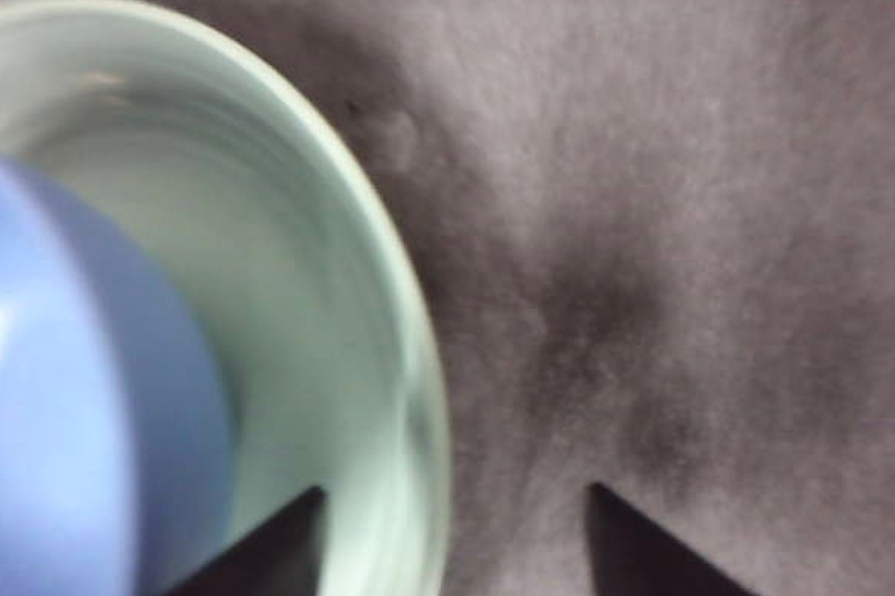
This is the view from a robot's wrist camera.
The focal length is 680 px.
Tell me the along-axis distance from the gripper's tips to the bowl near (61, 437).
0.050 metres along the approach axis.
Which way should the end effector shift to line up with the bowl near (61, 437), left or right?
The answer is left.
